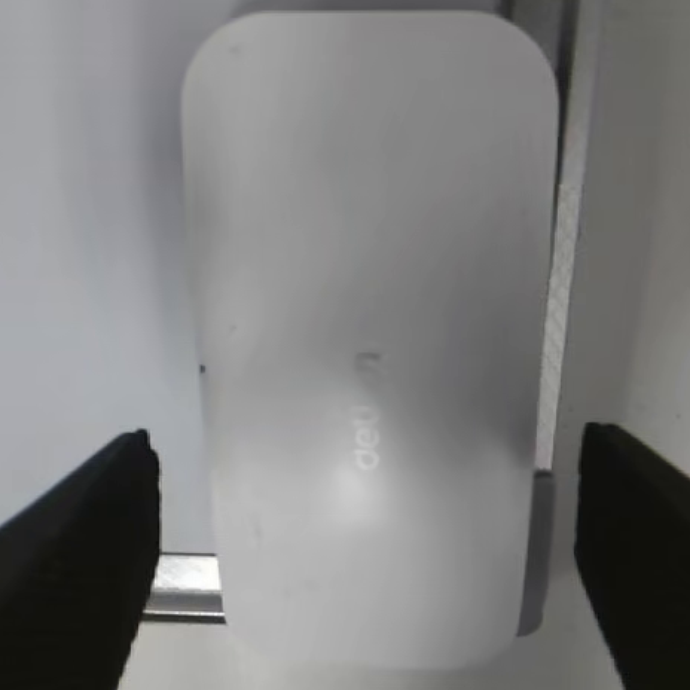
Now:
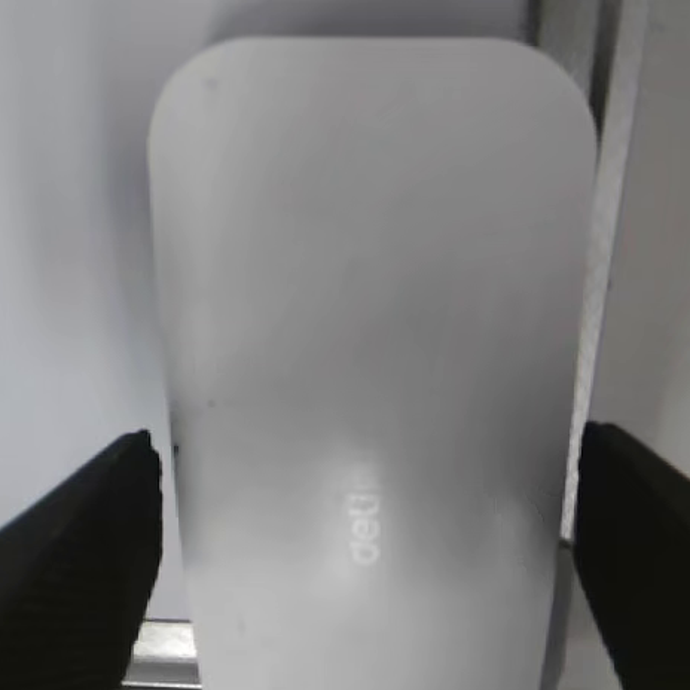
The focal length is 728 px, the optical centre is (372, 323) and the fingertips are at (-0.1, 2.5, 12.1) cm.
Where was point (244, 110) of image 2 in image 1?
[265, 71]
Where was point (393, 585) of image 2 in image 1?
[392, 497]
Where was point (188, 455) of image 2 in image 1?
[212, 374]
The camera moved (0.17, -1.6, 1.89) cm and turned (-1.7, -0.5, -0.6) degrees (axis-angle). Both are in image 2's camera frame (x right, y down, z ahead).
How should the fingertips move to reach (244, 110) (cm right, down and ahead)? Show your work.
Match in image 1: (265, 71)
Lens distortion: small
With the camera's turn undone = (265, 71) rotated by (1.7, 0.5, 0.6) degrees = (273, 46)
Parallax in y = 46 - 110 = -64 px
Pixels from centre = 46 - 323 = -277 px
Depth = (focal length × move down - pixels from centre × move ahead) / parallax = (728 × (-1.6) - (-277) × 1.89) / (-64) = (-1164.8 - (-523.53)) / (-64) = -641.27 / (-64) = 10.0 cm
Right of the camera = (x - centre x) × depth / focal length = (244 - 372) × 10.0 / 728 = -1.8 cm
Down from the camera = (y - centre y) × depth / focal length = (110 - 323) × 10.0 / 728 = -2.9 cm
From the fingertips = (right, down, depth) - fingertips = (-1.8, -2.9, 10.0) - (-0.1, 2.5, 12.1) = (-1.7, -5.4, -2.1) cm
Between the fingers? no
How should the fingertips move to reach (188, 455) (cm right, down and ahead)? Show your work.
Match in image 1: (212, 374)
Lens distortion: small
With the camera's turn undone = (212, 374) rotated by (1.7, 0.5, 0.6) degrees = (218, 351)
Parallax in y = 351 - 455 = -104 px
Pixels from centre = 351 - 323 = 28 px
Depth = (focal length × move down - pixels from centre × move ahead) / parallax = (728 × (-1.6) - 28 × 1.89) / (-104) = (-1164.8 - 52.92) / (-104) = -1217.72 / (-104) = 11.7 cm
Right of the camera = (x - centre x) × depth / focal length = (188 - 372) × 11.7 / 728 = -3.0 cm
Down from the camera = (y - centre y) × depth / focal length = (455 - 323) × 11.7 / 728 = 2.1 cm
From the fingertips = (right, down, depth) - fingertips = (-3.0, 2.1, 11.7) - (-0.1, 2.5, 12.1) = (-2.9, -0.4, -0.4) cm
Between the fingers? maybe
